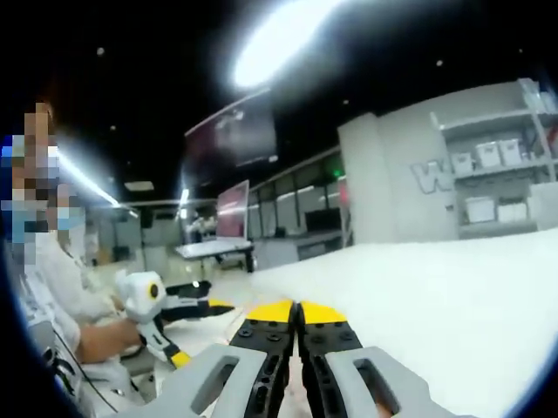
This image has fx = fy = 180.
Q1. Is the spot at x=415, y=140 out past 3 ft from the camera? Reply YES or NO.
A1. YES

Q2. I'd like the distance from the camera to the spot at x=414, y=180. I need it in feet.
A2. It's 7.6 ft away.

Q3. Of the spot at x=312, y=222 and the spot at x=391, y=253, is the latter farther from the camera? Reply YES or NO.
A3. NO

Q4. I'd like the distance from the camera to the spot at x=331, y=87. I need it in feet.
A4. Estimated at 7.7 ft.

Q5. What's the camera's distance to the spot at x=307, y=76? I need it in feet.
A5. It's about 6.9 ft away.

Q6. How far from the spot at x=312, y=222 is the spot at x=307, y=76? I need it in feet.
A6. Roughly 8.4 ft.

Q7. distance the spot at x=331, y=87 and the spot at x=391, y=253
I need it in feet.
A7. Around 8.9 ft, point to point.

